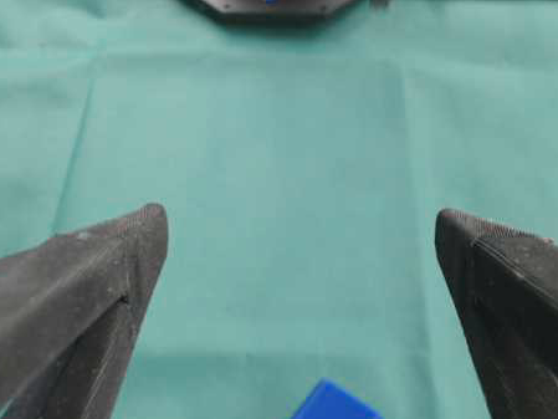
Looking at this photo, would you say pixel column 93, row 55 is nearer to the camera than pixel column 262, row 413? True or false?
false
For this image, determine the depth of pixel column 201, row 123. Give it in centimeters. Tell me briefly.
57.6 cm.
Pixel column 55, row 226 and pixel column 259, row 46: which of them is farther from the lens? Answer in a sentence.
Pixel column 259, row 46 sits farther back.
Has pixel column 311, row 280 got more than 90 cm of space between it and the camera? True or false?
false
